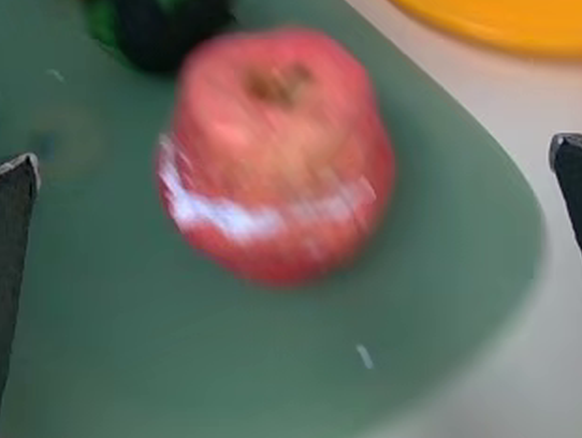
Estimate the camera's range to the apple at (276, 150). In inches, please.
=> 8.3in
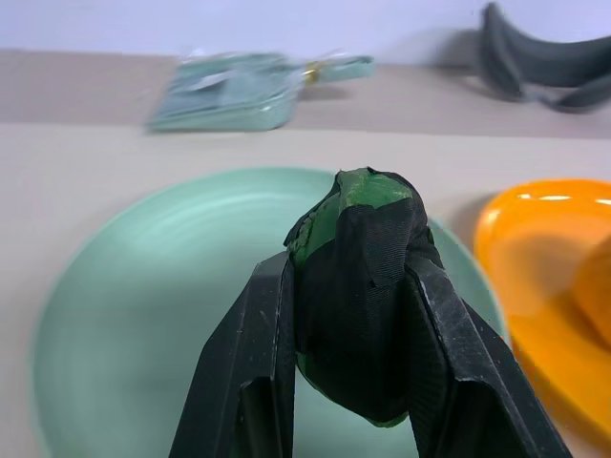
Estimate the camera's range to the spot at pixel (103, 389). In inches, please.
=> 5.7in
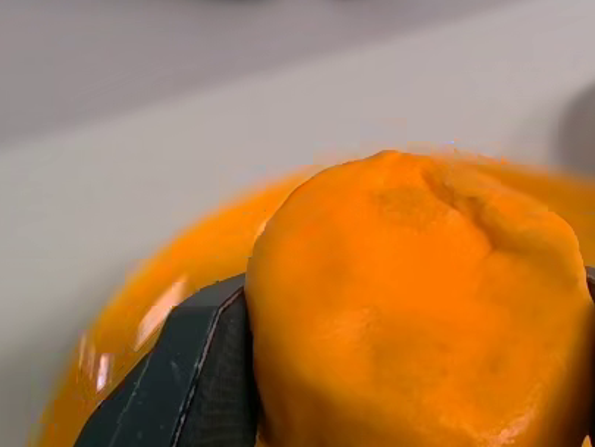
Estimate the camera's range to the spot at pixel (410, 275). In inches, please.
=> 3.3in
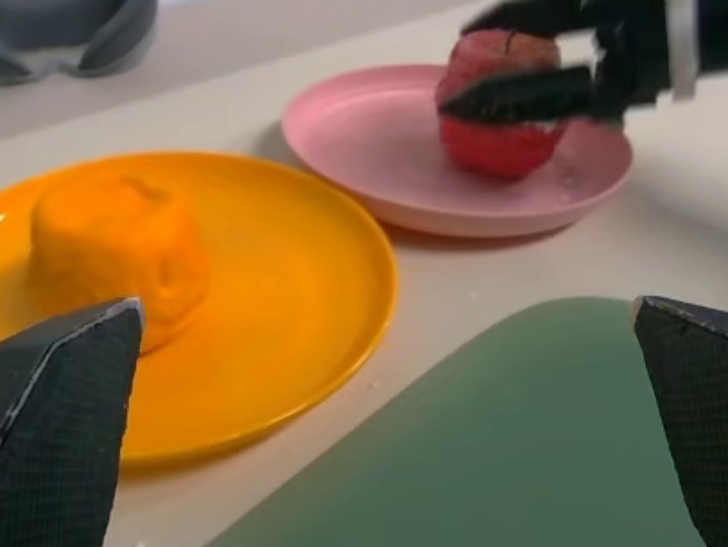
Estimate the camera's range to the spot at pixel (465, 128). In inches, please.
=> 14.7in
